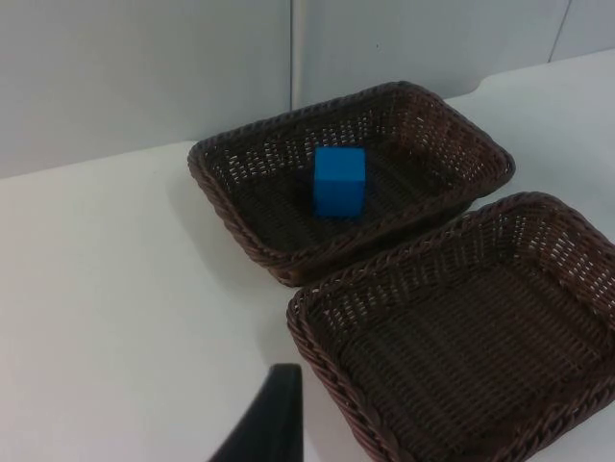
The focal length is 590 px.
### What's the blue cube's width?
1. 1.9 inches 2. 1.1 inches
1

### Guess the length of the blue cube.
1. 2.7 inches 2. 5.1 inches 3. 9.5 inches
1

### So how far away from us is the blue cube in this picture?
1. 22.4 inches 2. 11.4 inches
1

